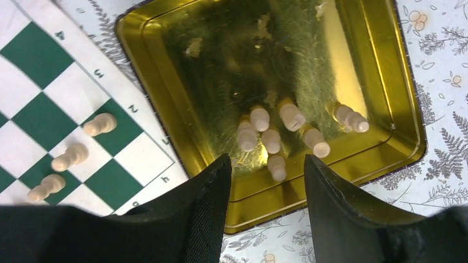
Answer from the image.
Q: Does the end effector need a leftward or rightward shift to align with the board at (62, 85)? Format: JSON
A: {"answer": "left"}
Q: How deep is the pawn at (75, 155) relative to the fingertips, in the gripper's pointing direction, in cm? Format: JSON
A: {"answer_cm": 4.3}
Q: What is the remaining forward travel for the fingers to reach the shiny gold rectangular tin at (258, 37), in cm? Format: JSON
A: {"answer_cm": 11.3}
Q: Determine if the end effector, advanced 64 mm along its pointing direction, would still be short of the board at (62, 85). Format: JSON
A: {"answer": true}
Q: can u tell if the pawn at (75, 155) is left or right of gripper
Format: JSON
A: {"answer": "left"}
